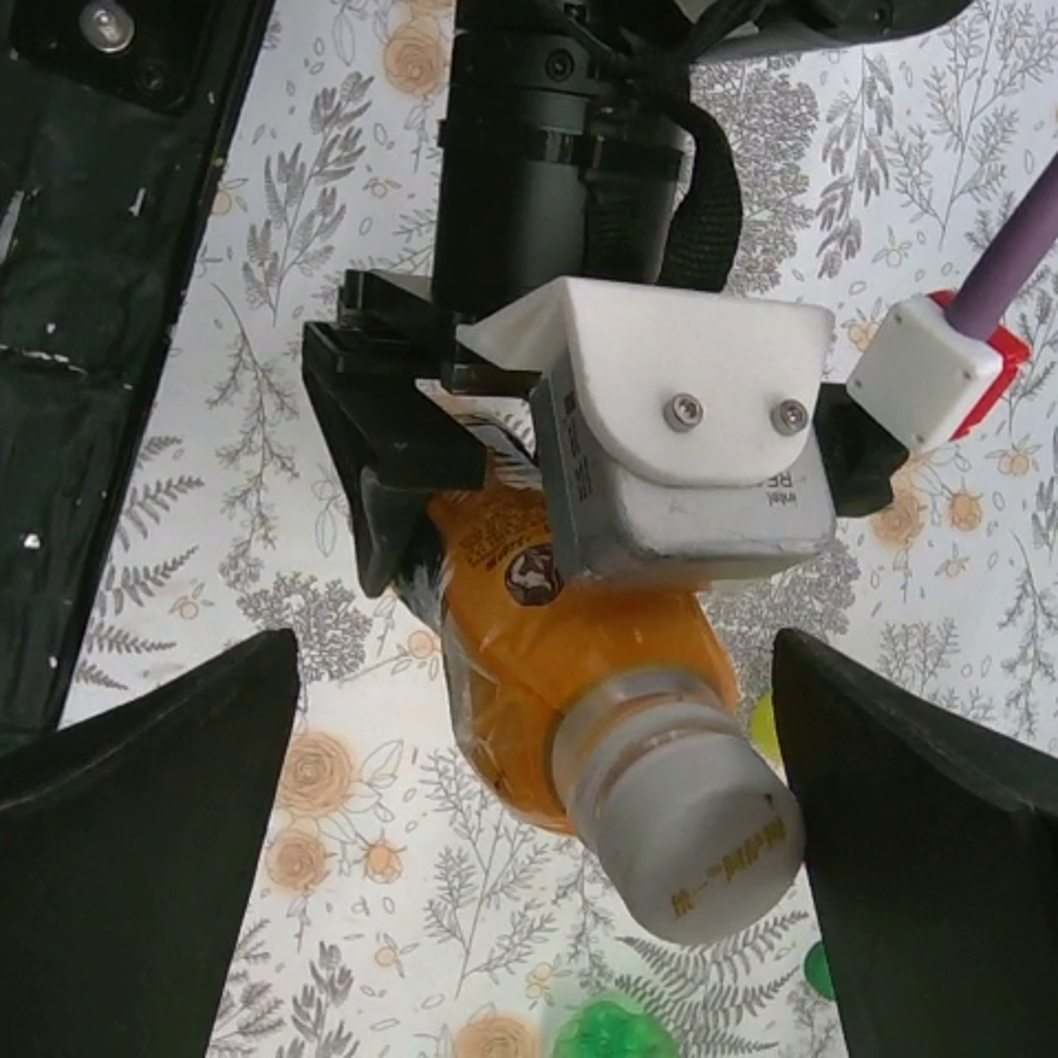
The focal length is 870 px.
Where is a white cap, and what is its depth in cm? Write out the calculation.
Pixel: (684, 814)
Edge pixels: (617, 728), (760, 918)
Apparent size = sqrt((760 - 617)^2 + (918 - 728)^2) = 238 px
Physical size ≈ 3.5 cm
Depth = focal length * physical size / apparent size = 870 * 3.5 / 238 = 12.8 cm
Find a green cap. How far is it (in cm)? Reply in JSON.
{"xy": [600, 1026], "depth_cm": 41.8}
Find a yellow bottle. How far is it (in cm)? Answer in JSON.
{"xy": [591, 693], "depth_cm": 14.4}
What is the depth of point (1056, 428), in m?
0.45
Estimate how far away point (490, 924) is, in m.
0.42
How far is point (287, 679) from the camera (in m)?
0.14
